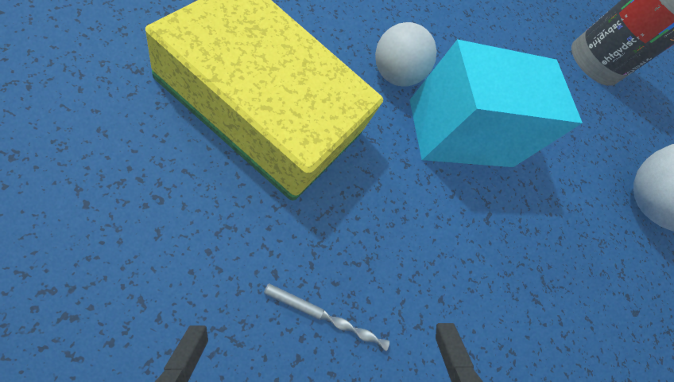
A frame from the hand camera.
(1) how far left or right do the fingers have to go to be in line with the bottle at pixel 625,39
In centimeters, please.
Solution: Close to 24.3cm right.
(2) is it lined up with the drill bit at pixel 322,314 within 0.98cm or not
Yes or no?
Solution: No
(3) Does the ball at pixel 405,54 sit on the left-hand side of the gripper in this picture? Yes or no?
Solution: No
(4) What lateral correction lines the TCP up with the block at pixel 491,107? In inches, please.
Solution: Roughly 3.4in right.
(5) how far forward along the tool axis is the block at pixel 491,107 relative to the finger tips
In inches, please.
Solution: 3.6in.
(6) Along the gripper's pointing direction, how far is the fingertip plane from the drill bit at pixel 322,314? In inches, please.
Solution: Looks like 1.6in.
